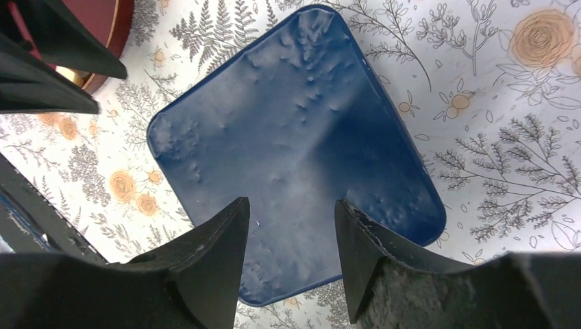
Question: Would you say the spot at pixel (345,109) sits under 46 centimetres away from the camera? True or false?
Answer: True.

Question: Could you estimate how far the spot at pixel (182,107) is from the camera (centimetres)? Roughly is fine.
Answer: The camera is separated from the spot at pixel (182,107) by 23 centimetres.

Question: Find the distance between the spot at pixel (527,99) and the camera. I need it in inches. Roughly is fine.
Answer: The distance between the lens and the spot at pixel (527,99) is 9 inches.

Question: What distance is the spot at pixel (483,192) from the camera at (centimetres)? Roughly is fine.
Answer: The z-distance from the camera to the spot at pixel (483,192) is 24 centimetres.

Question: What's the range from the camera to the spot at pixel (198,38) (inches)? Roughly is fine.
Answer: The range from the camera to the spot at pixel (198,38) is 12 inches.

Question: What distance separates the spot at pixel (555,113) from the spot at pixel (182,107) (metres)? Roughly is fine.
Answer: The estimated distance from the spot at pixel (182,107) to the spot at pixel (555,113) is 0.28 metres.

